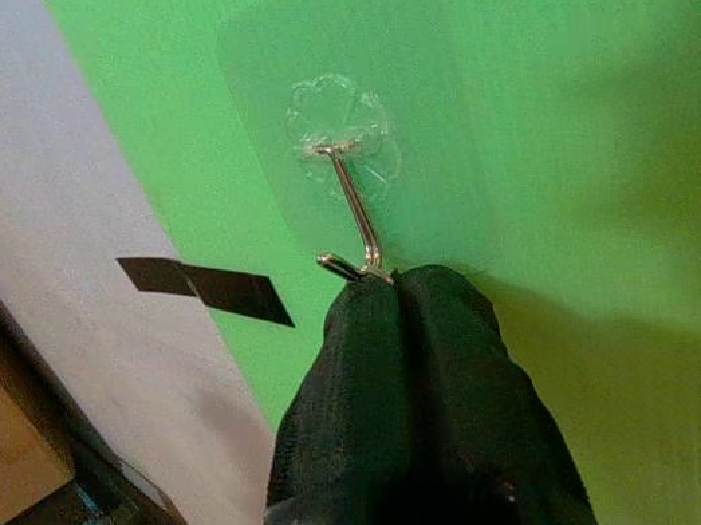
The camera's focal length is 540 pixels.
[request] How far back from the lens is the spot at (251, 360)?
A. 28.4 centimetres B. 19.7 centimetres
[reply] B.
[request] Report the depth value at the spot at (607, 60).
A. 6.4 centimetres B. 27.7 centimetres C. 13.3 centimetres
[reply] A.
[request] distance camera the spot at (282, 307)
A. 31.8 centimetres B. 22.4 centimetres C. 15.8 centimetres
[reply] C.
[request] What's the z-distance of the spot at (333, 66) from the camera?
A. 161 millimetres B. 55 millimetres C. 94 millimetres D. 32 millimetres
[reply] C.
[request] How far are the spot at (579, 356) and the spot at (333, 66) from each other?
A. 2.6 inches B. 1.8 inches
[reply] A.
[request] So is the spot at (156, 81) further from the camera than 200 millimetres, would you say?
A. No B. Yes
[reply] A.
